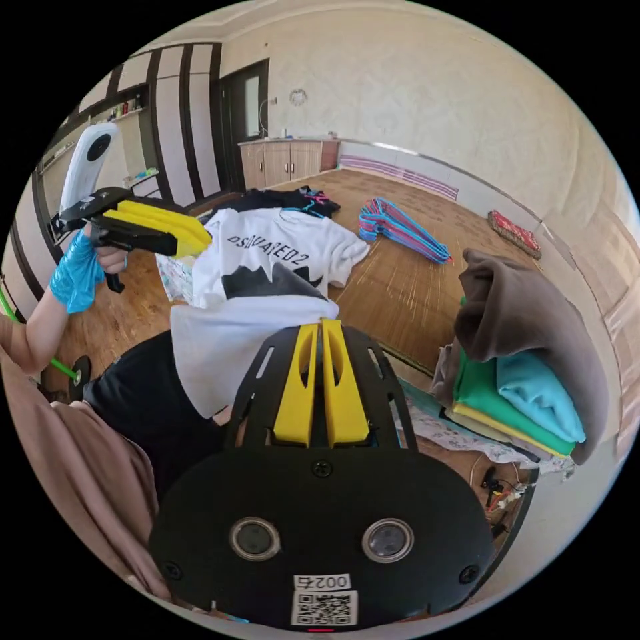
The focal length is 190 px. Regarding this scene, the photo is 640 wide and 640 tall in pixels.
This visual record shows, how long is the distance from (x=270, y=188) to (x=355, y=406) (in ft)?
5.205

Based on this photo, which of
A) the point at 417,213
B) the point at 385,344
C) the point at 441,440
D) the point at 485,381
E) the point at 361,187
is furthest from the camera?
the point at 361,187

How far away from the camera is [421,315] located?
485 mm

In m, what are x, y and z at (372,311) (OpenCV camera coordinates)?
(0.128, -0.033, 0.473)

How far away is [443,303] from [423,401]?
32.6cm

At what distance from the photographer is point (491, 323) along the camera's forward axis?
130mm

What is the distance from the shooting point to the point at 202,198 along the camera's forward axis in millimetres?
2644

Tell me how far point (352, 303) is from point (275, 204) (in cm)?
73.5

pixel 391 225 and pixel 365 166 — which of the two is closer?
pixel 391 225

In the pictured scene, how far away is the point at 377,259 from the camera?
2.041 feet

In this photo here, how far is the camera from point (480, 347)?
0.141m

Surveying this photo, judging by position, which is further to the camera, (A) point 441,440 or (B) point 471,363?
(A) point 441,440

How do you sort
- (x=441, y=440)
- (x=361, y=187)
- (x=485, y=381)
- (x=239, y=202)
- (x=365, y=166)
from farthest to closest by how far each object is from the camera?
(x=365, y=166), (x=361, y=187), (x=239, y=202), (x=441, y=440), (x=485, y=381)

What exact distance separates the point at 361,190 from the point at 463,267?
105.0cm

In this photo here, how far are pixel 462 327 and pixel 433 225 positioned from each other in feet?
3.626

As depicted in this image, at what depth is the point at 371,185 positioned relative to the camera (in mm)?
1415

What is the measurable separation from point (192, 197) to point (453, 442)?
435.8 centimetres

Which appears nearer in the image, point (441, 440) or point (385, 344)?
point (385, 344)

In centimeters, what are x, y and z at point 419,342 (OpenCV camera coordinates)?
(24.1, 4.6, 42.9)

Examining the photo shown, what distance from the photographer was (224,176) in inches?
106.81

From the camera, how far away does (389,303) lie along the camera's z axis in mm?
496

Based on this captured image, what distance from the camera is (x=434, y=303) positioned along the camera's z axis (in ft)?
1.703

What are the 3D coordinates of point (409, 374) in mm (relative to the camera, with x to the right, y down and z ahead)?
(191, 111, 381)
